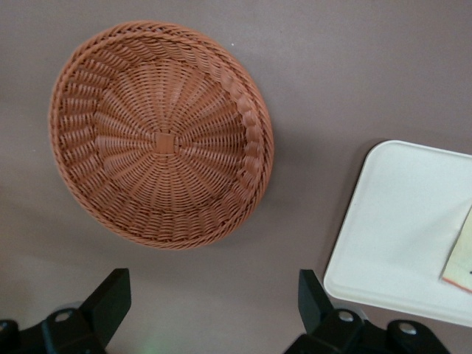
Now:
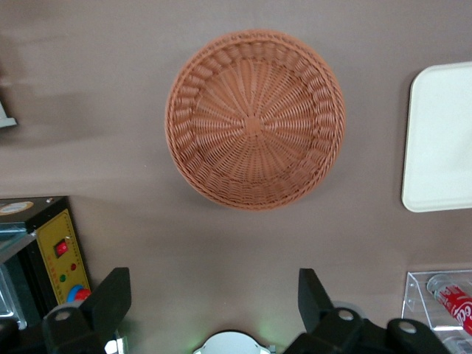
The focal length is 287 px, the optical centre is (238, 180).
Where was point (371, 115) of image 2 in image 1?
[312, 173]
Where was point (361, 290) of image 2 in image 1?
out of view
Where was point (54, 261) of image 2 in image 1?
out of view
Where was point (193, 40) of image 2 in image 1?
[117, 16]
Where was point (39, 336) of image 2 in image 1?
on the gripper
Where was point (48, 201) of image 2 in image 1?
out of view
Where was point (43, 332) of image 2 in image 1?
on the gripper
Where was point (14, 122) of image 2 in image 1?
out of view
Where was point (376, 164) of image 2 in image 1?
[305, 231]
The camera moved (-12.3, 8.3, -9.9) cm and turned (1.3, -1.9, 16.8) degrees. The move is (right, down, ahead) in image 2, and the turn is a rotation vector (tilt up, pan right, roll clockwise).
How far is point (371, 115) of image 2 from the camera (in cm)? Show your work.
Same point in image 1: (312, 173)
Lens distortion: small
Without the rotation = (312, 173) rotated by (-1.3, 1.9, -16.8) degrees = (318, 157)
Shift in x = 318 - 371 = -53 px
Pixels from centre = 318 - 238 = 80 px
Depth = (focal length × move right - pixels from centre × move ahead) / shift = (287 × (-12.3) - 80 × (-9.9)) / (-53) = (-3530.1 - (-792)) / (-53) = -2738.1 / (-53) = 51.7 cm
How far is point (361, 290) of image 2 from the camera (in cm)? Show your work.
Same point in image 1: out of view, so can't triangulate
Depth by eye ≈ 63.0 cm
